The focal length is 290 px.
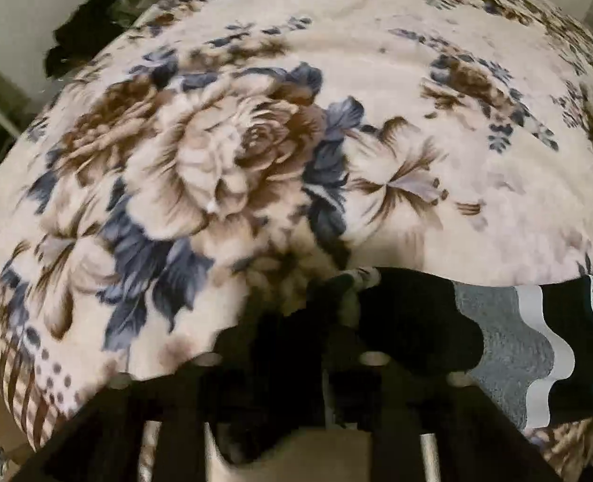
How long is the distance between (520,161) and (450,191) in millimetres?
121

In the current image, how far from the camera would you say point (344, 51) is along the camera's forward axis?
0.31 meters

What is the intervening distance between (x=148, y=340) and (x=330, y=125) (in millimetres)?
255

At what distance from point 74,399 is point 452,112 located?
49.8 centimetres

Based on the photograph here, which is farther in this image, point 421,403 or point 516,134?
point 516,134

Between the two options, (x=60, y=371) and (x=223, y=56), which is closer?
(x=60, y=371)

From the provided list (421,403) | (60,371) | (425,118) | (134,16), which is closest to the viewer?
(421,403)

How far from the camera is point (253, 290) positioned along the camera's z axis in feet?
0.70

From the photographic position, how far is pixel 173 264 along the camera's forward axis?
0.738ft

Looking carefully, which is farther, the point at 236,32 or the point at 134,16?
the point at 134,16

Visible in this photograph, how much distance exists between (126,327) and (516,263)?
35.6 centimetres

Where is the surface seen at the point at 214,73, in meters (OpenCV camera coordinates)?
(-0.104, -0.214, 0.313)

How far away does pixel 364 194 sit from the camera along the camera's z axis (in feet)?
0.78

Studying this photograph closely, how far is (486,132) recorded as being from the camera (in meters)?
0.26

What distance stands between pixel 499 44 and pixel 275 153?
0.49 metres

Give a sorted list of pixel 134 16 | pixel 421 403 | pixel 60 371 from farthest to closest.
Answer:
pixel 134 16 > pixel 60 371 > pixel 421 403

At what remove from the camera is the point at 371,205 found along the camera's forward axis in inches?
9.20

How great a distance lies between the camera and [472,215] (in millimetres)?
229

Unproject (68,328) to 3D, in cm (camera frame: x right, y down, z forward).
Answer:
(-22.3, 9.0, 20.9)

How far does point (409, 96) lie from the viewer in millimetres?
280

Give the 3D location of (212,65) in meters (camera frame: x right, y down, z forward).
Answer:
(-0.111, -0.235, 0.323)

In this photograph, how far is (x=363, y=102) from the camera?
277 mm

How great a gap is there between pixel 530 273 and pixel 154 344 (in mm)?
341
